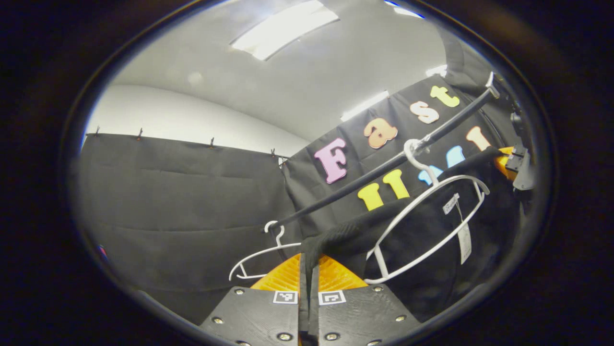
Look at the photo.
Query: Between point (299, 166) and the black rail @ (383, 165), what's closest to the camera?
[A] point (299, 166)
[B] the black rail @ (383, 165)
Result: B
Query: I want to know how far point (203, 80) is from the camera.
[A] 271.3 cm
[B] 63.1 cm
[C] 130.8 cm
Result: C
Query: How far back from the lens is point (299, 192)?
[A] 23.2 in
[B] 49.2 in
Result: B
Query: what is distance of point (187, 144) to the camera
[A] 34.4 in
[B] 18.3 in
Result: A
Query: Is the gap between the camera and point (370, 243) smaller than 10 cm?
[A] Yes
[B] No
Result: B
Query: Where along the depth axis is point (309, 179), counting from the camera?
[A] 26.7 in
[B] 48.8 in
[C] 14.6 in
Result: B
